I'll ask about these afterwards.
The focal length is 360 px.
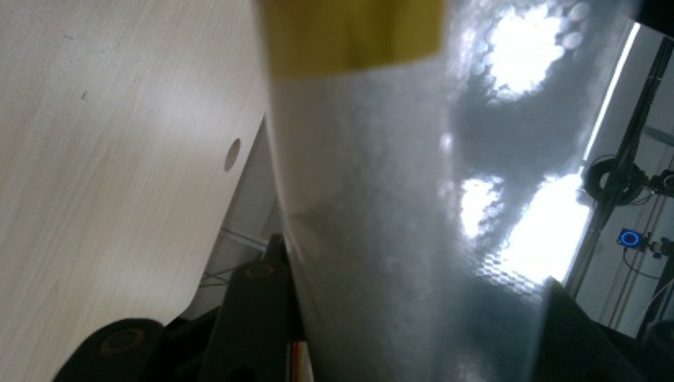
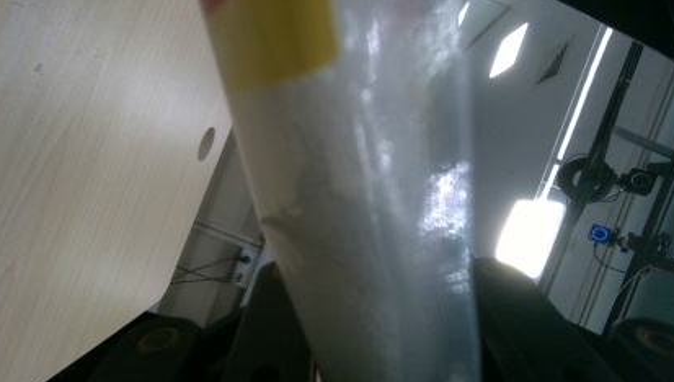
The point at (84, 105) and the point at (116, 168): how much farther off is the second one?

71 mm more distance.

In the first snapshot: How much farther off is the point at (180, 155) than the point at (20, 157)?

About 181 mm.

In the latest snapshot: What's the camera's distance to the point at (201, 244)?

That's 1811 mm.

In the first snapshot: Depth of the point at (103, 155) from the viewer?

Estimated at 233 mm.

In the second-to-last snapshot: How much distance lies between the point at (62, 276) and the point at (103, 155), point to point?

About 87 mm.

